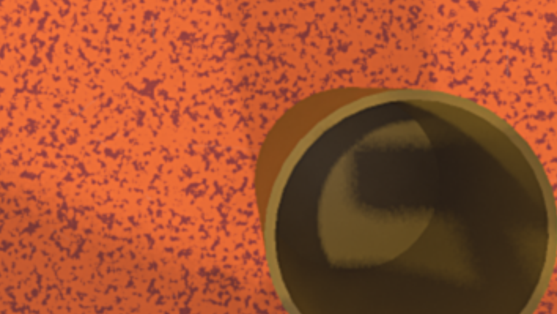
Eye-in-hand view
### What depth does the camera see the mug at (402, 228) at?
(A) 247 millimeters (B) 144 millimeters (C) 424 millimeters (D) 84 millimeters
A

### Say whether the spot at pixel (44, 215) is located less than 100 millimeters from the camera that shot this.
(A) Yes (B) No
B

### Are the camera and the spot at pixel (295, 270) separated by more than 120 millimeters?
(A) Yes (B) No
A

